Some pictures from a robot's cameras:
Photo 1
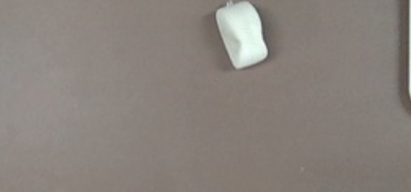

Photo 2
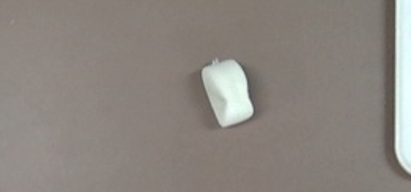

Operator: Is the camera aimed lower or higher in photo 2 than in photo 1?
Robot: Higher.
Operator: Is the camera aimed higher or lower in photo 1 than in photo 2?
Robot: Lower.
